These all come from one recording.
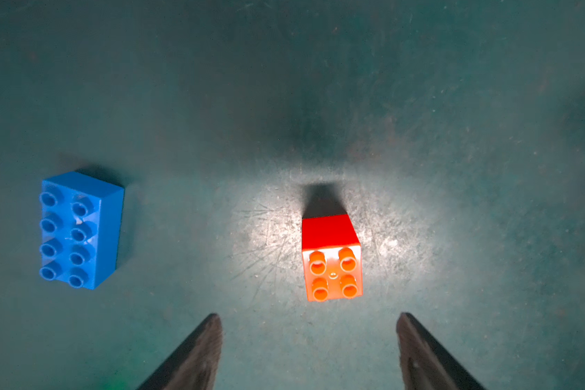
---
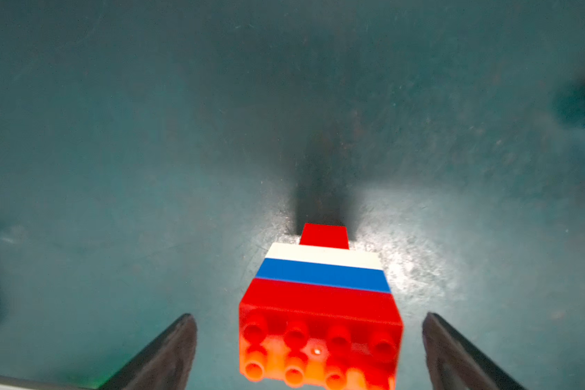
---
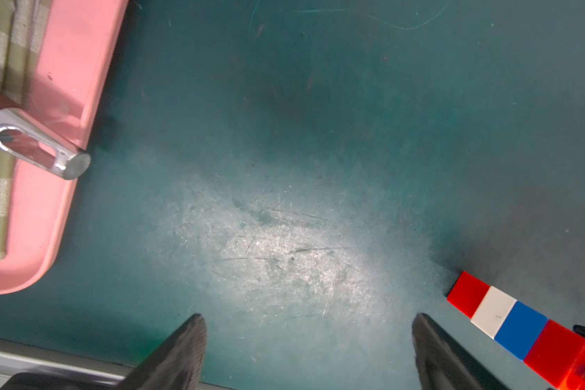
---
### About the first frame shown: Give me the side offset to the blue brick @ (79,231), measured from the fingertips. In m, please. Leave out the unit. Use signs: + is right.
-0.138

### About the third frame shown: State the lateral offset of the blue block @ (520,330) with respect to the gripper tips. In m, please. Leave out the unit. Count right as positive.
0.147

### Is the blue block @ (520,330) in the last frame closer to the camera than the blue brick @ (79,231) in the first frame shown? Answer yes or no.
no

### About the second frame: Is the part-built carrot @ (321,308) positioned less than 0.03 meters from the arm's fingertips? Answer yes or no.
yes

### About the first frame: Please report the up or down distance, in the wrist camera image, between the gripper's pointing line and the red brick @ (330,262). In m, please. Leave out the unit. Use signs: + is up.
0.004

